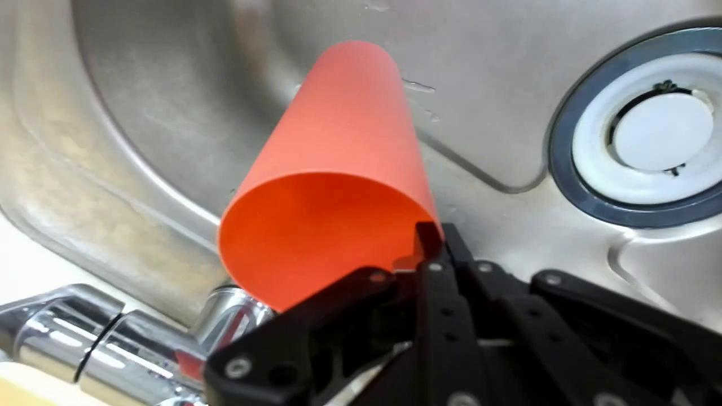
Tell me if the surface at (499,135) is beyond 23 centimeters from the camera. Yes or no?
Yes.
